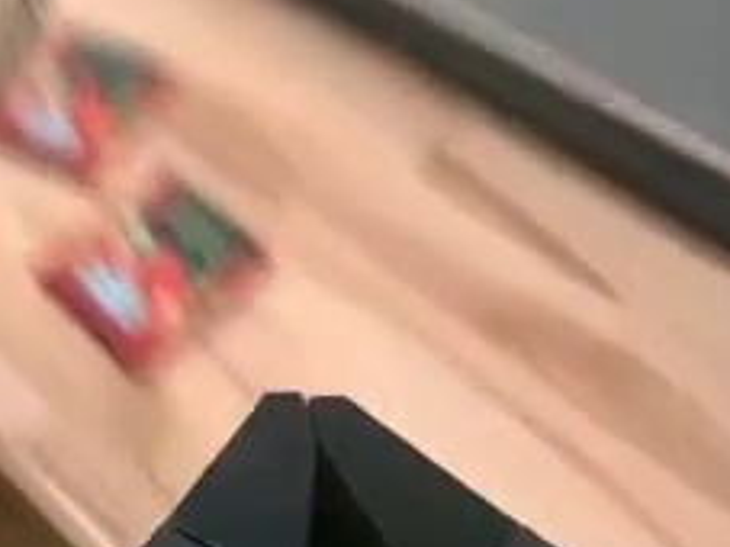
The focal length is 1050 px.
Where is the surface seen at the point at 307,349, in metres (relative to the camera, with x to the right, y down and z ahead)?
(-0.023, 0.029, 0.399)

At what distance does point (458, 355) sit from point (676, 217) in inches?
4.43

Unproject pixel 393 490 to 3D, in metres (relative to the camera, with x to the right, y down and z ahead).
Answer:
(0.002, 0.017, 0.084)

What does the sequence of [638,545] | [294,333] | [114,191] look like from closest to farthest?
[638,545], [294,333], [114,191]

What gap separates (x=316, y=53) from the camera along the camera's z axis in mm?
487

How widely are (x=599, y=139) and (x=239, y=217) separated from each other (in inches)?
6.06

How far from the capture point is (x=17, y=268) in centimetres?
41.1

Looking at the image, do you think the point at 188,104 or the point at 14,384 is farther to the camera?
the point at 188,104

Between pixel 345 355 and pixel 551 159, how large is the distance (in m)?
0.131

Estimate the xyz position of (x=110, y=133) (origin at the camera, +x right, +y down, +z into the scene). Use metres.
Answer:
(-0.113, -0.062, 0.450)

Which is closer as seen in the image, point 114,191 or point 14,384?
point 14,384

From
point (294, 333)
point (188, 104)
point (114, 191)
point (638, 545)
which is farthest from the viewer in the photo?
point (188, 104)

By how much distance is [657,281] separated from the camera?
42.7 cm

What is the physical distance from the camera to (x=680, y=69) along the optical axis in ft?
5.646

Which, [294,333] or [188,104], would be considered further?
[188,104]

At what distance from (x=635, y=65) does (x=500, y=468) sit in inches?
56.99

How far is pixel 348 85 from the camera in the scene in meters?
0.477

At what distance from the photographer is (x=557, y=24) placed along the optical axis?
5.794 feet

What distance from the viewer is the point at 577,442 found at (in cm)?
38.6

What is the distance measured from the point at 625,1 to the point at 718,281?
148.5cm

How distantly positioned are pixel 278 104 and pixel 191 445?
0.169 meters

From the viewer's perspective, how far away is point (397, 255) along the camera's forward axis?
0.426m

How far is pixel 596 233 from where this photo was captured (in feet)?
1.438
